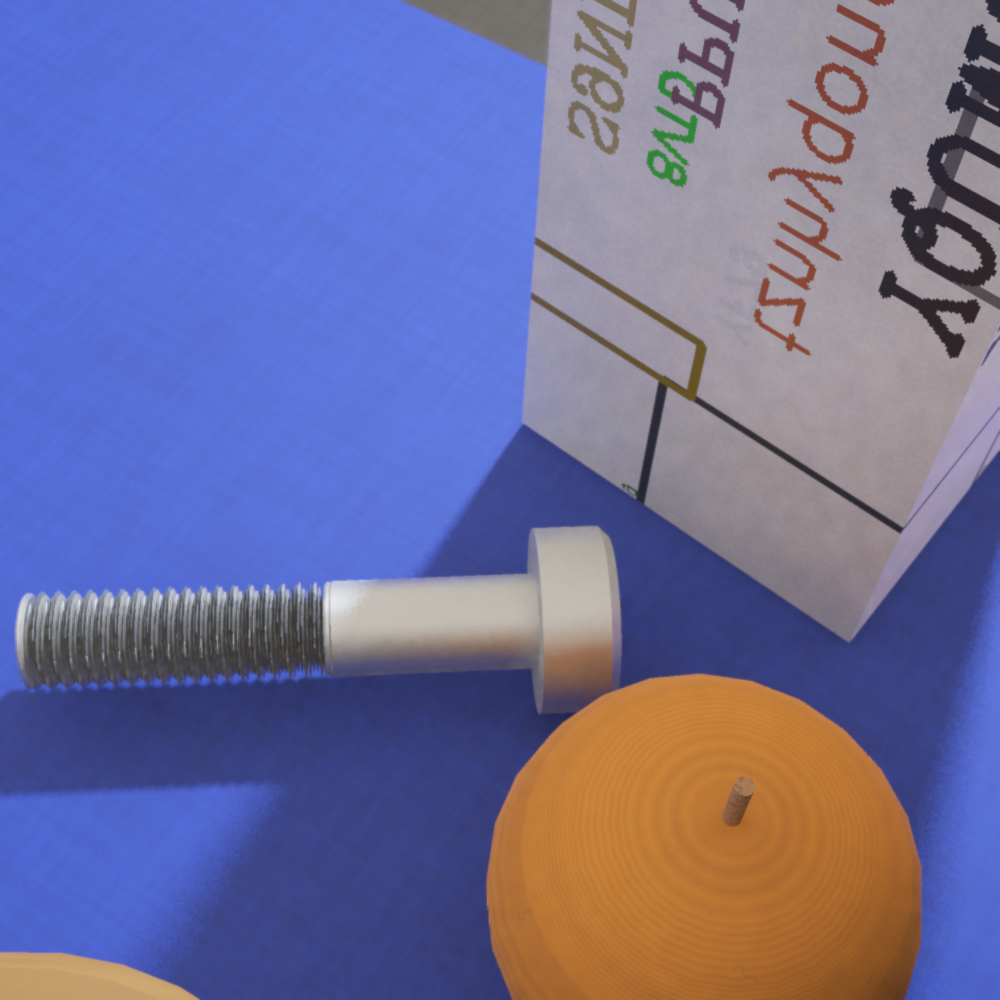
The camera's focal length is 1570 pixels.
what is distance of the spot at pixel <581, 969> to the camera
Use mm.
197
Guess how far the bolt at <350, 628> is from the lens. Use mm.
248
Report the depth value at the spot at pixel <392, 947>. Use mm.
243
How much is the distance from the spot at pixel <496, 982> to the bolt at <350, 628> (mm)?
59
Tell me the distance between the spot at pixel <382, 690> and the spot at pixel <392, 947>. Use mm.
44
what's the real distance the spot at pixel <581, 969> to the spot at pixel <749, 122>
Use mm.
111
